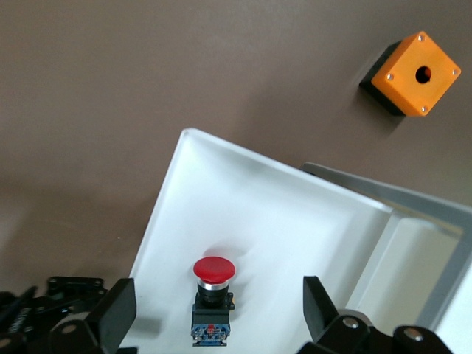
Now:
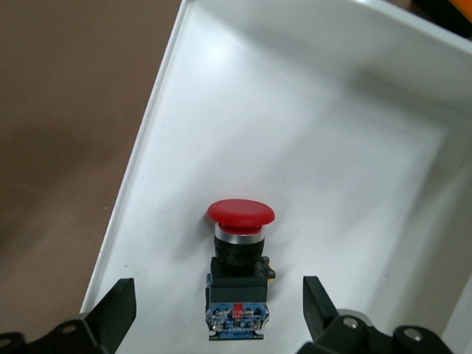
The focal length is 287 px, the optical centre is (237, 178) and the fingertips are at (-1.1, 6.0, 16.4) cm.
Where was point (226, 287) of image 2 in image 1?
[204, 315]
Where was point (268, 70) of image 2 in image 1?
[237, 177]
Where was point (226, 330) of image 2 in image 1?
[203, 340]
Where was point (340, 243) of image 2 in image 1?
[280, 284]
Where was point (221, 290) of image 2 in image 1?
[201, 316]
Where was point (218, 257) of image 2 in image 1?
[199, 295]
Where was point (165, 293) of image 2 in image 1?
[165, 314]
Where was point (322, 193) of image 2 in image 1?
[269, 253]
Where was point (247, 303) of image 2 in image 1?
[216, 324]
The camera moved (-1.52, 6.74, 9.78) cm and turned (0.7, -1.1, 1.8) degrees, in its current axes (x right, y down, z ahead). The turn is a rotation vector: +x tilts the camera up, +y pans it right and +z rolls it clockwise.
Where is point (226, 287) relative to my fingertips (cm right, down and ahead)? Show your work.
Match in image 1: (204, 315)
Lens distortion: small
Without the rotation = (204, 315) rotated by (-0.7, 1.1, -1.8) degrees = (214, 320)
Disparity in y = 320 - 287 = 33 px
Pixels from centre = 320 - 178 = 142 px
Depth = (focal length * move down - pixels from centre * move ahead) / disparity = (287 * 6.74 - 142 * 9.78) / 33 = (1934.38 - 1388.76) / 33 = 545.62 / 33 = 16.5 cm
Right of the camera = (x - centre x) * depth / focal length = (226 - 237) * 16.5 / 287 = -0.6 cm
Down from the camera = (y - centre y) * depth / focal length = (287 - 178) * 16.5 / 287 = 6.3 cm
From the fingertips = (right, down, depth) - fingertips = (-0.6, 6.3, 16.5) - (-1.1, 6.0, 16.4) = (0.5, 0.3, 0.1) cm
Is that point where the fingertips would close? yes
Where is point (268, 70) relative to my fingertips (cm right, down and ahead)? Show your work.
Match in image 1: (237, 177)
Lens distortion: small
Without the rotation = (237, 177) rotated by (-0.7, 1.1, -1.8) degrees = (243, 180)
Disparity in y = 180 - 70 = 110 px
Pixels from centre = 180 - 178 = 2 px
Depth = (focal length * move down - pixels from centre * move ahead) / disparity = (287 * 6.74 - 2 * 9.78) / 110 = (1934.38 - 19.56) / 110 = 1914.82 / 110 = 17.4 cm
Right of the camera = (x - centre x) * depth / focal length = (268 - 237) * 17.4 / 287 = 1.9 cm
Down from the camera = (y - centre y) * depth / focal length = (70 - 178) * 17.4 / 287 = -6.5 cm
From the fingertips = (right, down, depth) - fingertips = (1.9, -6.5, 17.4) - (-1.1, 6.0, 16.4) = (3.0, -12.5, 1.0) cm
Is that point where the fingertips would close? no
